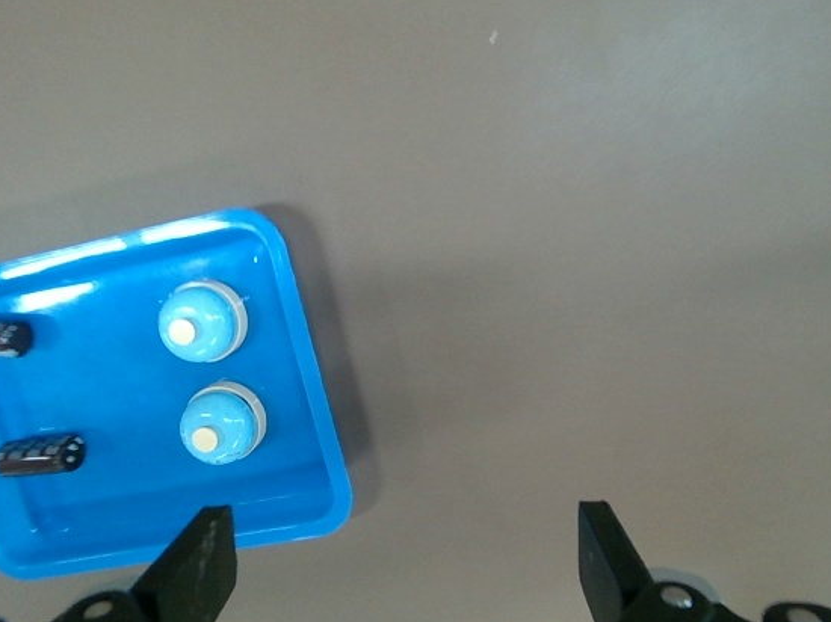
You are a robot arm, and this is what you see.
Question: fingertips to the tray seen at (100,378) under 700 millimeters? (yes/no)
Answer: yes

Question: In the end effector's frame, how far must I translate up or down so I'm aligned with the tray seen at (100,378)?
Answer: down 42 millimeters

